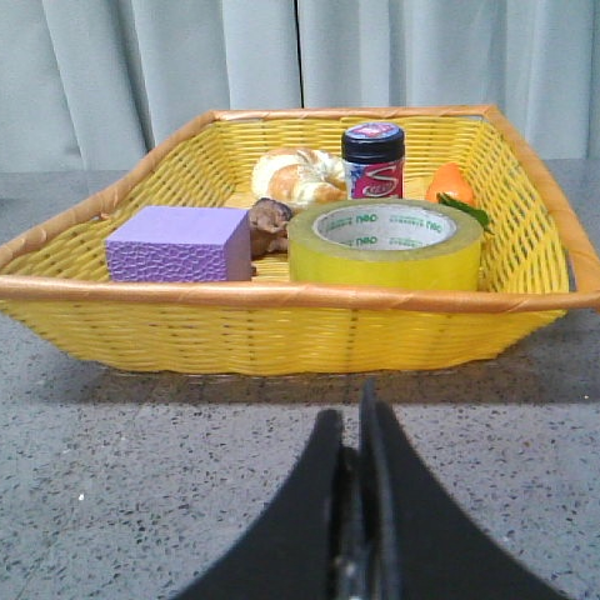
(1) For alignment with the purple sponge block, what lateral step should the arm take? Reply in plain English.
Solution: For the purple sponge block: 0.096m to the left.
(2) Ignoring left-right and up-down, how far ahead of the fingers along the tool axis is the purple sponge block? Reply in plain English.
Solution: Roughly 0.206m ahead of the tips.
